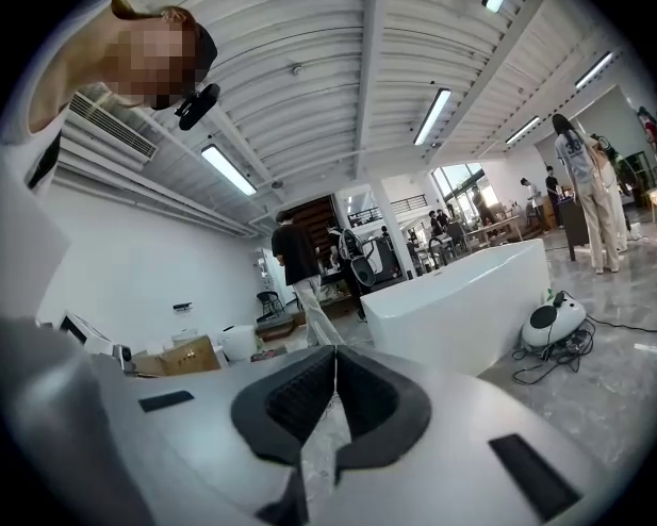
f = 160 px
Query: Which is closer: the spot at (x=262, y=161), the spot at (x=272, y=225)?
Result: The spot at (x=262, y=161) is closer to the camera.
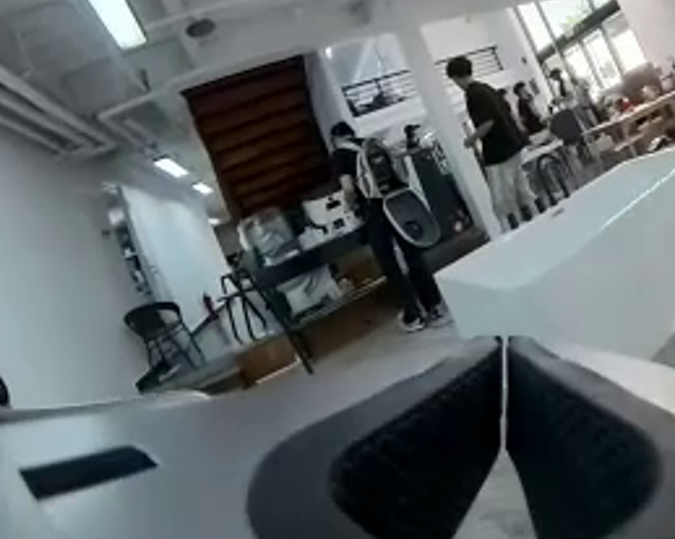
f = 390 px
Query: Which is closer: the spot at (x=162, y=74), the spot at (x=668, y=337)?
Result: The spot at (x=668, y=337) is closer to the camera.
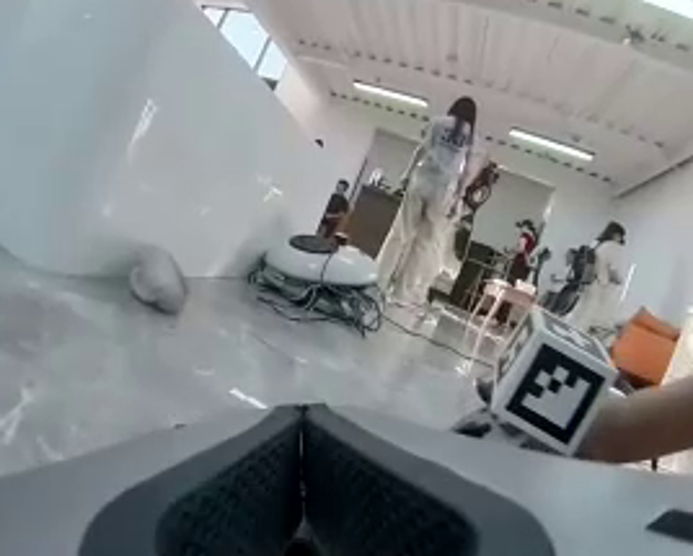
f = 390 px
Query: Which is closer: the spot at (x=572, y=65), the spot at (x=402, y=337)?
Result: The spot at (x=402, y=337) is closer to the camera.
